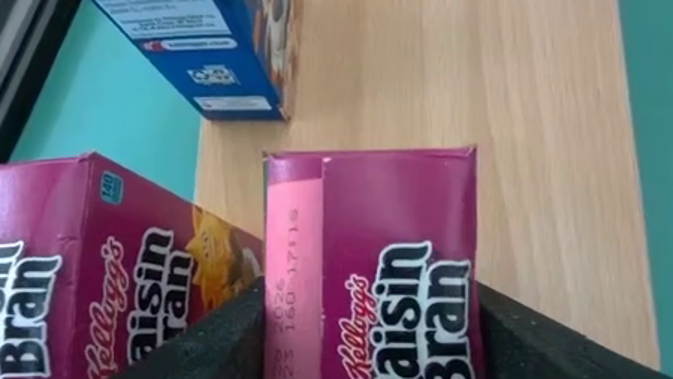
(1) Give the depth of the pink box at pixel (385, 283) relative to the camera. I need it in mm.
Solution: Its depth is about 83 mm.
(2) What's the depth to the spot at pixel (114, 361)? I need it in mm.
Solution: 106 mm or so.
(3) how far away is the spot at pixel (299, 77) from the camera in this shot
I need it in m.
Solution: It's 0.237 m away.
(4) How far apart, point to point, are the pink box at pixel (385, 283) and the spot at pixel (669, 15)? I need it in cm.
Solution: The distance is about 26.6 cm.
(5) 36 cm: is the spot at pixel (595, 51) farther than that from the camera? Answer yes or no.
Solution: no
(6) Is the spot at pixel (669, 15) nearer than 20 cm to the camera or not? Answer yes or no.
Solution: no
